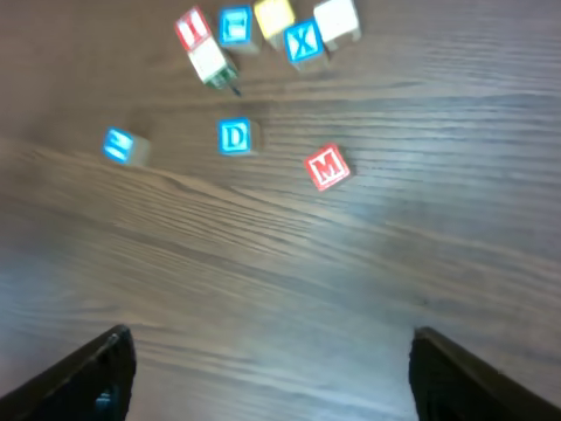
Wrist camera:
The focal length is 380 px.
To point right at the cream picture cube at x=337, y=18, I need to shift 2.1in right and 3.3in up.
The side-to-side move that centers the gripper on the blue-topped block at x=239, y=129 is 1.2in left.
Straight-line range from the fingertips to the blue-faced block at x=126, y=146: 13.2in.
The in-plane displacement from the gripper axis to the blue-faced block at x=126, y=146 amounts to 5.8in left and 1.2in down.
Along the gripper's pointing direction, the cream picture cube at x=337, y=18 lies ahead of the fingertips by 10.6in.
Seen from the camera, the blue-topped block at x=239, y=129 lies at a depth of 13.3in.
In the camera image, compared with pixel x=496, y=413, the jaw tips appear higher.
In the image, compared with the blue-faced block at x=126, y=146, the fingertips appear lower.
